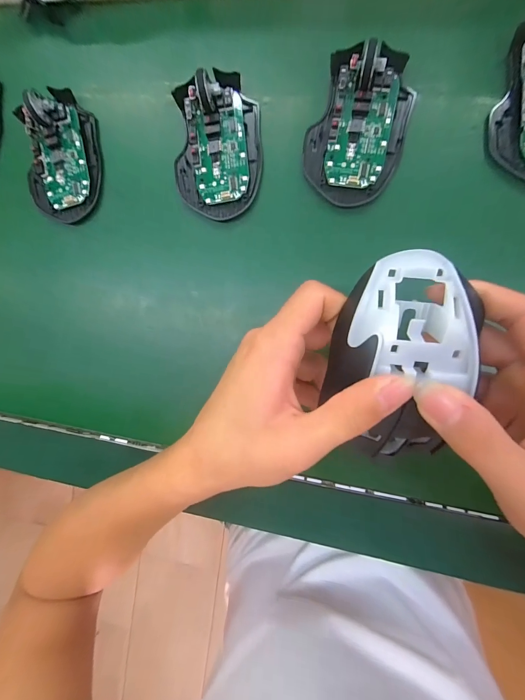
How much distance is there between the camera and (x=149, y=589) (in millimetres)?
1162

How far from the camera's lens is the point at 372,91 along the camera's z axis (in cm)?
23.3

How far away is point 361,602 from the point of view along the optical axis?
26.7 cm

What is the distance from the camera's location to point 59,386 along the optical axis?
77.4 centimetres

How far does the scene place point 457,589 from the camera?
32.3 cm

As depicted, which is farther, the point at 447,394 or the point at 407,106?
the point at 407,106

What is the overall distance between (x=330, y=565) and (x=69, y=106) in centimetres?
49.2

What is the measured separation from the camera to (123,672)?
3.564ft

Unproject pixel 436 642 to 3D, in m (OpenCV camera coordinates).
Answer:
(0.145, 0.243, 0.254)

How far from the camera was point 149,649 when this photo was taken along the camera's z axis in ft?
3.668

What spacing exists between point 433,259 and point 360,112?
0.162 meters

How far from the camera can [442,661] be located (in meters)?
0.243

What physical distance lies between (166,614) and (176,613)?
1.62 inches

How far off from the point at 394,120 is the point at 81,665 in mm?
461

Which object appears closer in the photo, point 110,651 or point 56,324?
point 56,324

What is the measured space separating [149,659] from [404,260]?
5.219ft

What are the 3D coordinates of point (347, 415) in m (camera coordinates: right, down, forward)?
(0.038, 0.029, 0.136)

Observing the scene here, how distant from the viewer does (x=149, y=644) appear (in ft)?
3.685

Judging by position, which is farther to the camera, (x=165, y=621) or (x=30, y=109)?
(x=165, y=621)

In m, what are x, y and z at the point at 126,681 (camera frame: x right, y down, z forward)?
(-0.483, 1.175, 1.079)

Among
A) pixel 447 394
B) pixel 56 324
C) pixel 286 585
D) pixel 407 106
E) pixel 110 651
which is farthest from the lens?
pixel 110 651

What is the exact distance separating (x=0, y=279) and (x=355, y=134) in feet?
2.268

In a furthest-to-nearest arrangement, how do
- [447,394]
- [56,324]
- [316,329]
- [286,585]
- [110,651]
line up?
[110,651] > [56,324] > [286,585] > [316,329] > [447,394]
